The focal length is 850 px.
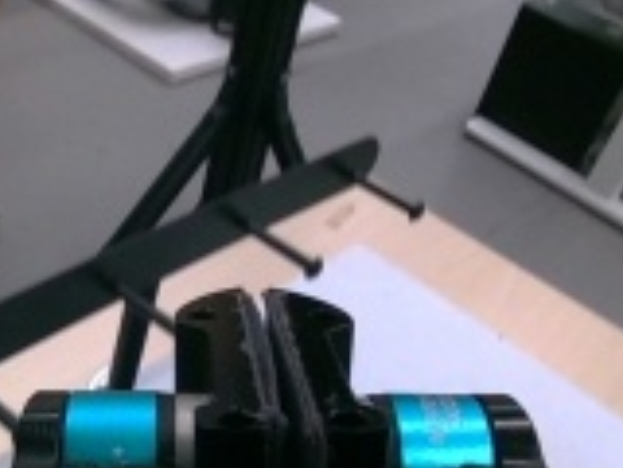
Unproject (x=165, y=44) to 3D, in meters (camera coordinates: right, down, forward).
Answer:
(-0.386, -0.488, 2.224)

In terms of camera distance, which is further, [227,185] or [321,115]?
[321,115]

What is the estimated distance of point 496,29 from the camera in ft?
9.517

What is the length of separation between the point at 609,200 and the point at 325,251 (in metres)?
1.586

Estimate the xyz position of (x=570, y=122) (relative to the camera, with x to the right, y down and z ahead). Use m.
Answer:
(0.588, -0.251, 2.125)

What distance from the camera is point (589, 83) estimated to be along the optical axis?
206.7 centimetres

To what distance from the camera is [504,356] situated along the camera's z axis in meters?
0.596

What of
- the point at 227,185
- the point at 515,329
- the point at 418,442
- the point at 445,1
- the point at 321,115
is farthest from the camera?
the point at 445,1

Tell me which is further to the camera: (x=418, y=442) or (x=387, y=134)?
(x=387, y=134)

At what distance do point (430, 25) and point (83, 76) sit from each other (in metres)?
1.208

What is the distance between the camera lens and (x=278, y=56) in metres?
1.482

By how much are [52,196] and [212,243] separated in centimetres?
141.1

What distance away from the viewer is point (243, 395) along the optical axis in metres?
0.085

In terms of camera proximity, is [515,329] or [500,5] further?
[500,5]

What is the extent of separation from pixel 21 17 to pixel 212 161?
964 mm

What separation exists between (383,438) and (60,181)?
169.9 centimetres

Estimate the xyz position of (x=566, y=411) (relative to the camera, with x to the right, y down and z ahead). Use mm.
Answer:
(162, 116, 568)

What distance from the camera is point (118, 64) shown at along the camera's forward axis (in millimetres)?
2146

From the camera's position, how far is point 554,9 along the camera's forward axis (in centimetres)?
212.5

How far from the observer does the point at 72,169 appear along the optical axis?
173.5 cm

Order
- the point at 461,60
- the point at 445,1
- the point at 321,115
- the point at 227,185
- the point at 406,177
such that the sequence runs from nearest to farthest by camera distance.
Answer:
1. the point at 227,185
2. the point at 406,177
3. the point at 321,115
4. the point at 461,60
5. the point at 445,1

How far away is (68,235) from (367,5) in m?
1.590

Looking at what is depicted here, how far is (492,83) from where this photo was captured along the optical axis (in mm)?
2225
